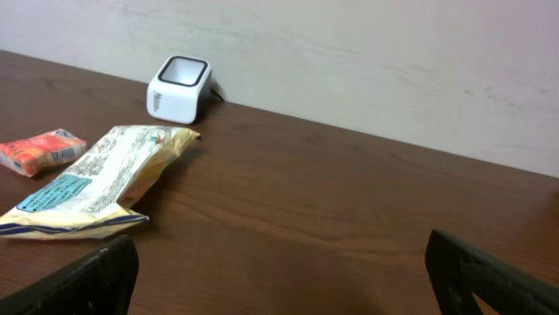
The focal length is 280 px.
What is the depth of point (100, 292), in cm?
7.4
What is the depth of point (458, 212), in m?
0.429
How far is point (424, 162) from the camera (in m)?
0.552
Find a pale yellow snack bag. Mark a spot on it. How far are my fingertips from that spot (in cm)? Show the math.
Where the fingertips would meet: at (276, 260), depth: about 9.5 cm
Pale yellow snack bag: at (76, 209), depth: about 24.7 cm
Ahead = object depth - fingertip depth = 24.7 - 9.5 = 15.2 cm
Right of the fingertips: about -17.6 cm
Down from the fingertips: about 1.2 cm
Distance = sqrt(ahead^2 + right^2 + down^2) = sqrt(15.2^2 + (-17.6)^2 + 1.2^2) = 23.3 cm
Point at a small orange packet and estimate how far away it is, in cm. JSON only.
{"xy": [55, 148], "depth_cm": 33.0}
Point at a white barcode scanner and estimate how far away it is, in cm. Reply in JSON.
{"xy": [179, 87], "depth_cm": 48.3}
